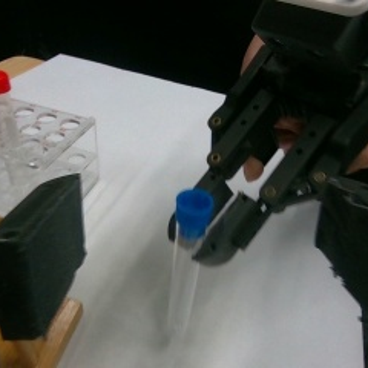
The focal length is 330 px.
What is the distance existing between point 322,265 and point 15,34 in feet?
4.79

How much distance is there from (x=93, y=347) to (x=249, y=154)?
161mm

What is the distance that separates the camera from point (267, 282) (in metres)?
0.27

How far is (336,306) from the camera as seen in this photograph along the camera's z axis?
26.4 cm

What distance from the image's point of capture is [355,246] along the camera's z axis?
7.9 cm

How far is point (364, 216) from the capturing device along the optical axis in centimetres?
7.5

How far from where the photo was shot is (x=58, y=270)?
3.29 inches

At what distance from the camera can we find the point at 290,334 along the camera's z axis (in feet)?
0.79

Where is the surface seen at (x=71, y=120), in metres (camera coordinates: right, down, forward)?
(-0.103, -0.058, 0.298)

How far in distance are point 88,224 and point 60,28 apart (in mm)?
1200

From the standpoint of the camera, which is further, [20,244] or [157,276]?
[157,276]

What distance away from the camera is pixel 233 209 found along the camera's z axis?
15.8 centimetres

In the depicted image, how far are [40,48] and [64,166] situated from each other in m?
1.30

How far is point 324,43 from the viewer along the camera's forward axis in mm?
141

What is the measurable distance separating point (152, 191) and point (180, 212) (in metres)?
0.20

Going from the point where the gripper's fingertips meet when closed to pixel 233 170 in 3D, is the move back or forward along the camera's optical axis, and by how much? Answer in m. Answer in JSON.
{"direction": "forward", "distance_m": 0.073}

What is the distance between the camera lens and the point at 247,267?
28.2 centimetres

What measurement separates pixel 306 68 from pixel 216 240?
9.8 centimetres

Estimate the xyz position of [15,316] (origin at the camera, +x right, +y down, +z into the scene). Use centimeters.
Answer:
(-3.8, 3.0, 7.3)

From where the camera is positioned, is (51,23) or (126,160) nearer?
(126,160)

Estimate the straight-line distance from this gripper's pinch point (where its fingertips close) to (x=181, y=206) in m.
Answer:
0.03

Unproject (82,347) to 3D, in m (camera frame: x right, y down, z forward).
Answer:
(-0.068, 0.108, 0.215)

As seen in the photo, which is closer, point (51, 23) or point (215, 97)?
point (215, 97)

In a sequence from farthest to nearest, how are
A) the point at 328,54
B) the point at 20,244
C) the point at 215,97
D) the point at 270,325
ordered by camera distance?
the point at 215,97 → the point at 270,325 → the point at 328,54 → the point at 20,244

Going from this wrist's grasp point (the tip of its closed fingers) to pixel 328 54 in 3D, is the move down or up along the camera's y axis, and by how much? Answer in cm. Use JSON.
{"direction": "up", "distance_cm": 6.2}

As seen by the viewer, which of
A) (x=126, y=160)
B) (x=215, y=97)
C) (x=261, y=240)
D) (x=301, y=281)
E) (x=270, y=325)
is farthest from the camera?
(x=215, y=97)

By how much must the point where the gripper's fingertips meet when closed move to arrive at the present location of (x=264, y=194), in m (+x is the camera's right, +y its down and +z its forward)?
(0.032, -0.002, 0.045)
